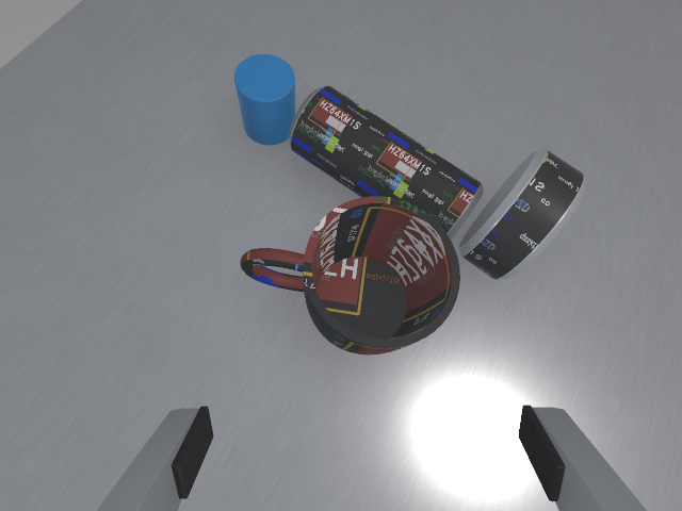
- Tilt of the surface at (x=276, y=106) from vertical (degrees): 0
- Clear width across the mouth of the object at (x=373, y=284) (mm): 74
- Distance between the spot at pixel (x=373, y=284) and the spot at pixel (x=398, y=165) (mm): 83
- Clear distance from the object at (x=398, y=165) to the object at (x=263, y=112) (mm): 11
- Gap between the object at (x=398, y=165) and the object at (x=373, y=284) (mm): 17
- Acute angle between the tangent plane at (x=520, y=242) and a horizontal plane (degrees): 51
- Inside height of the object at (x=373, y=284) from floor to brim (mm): 74
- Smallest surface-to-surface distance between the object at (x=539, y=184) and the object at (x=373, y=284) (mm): 27
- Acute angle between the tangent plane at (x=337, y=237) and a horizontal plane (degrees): 87
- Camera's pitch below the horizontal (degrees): 70
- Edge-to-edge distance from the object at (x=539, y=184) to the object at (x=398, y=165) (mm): 8
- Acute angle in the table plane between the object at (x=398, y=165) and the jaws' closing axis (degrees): 35
